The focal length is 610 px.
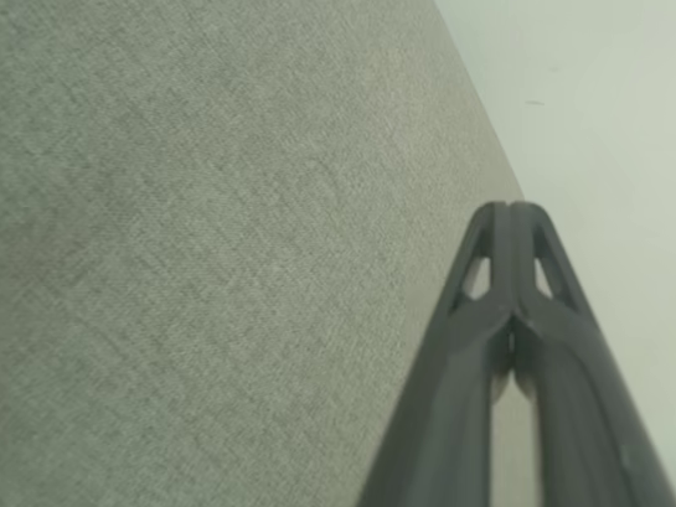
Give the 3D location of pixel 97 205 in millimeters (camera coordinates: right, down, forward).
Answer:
(-59, -13, 168)

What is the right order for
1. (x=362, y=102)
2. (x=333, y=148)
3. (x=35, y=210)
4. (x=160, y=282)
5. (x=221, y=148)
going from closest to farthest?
1. (x=35, y=210)
2. (x=160, y=282)
3. (x=221, y=148)
4. (x=333, y=148)
5. (x=362, y=102)

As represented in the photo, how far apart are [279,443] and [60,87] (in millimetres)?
119

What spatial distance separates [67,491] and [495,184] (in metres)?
0.345

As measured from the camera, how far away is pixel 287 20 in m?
0.245

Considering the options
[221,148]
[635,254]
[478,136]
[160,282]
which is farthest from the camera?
[635,254]

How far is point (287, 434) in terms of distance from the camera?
20.7 centimetres

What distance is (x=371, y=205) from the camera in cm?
26.7

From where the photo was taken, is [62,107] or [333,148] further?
[333,148]

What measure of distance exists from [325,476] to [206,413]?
0.056 metres

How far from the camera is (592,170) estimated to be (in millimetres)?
665

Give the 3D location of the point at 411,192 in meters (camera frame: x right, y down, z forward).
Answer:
(0.036, -0.030, 0.301)

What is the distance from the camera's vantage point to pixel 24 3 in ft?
0.527

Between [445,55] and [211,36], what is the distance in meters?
0.250

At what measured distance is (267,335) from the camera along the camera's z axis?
206 millimetres

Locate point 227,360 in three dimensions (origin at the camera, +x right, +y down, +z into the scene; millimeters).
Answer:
(-31, 31, 193)

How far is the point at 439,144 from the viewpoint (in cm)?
35.1

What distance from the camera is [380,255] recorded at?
265 mm

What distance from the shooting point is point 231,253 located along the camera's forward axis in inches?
7.84

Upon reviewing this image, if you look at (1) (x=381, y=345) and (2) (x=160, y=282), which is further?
(1) (x=381, y=345)

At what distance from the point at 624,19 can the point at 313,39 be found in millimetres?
437
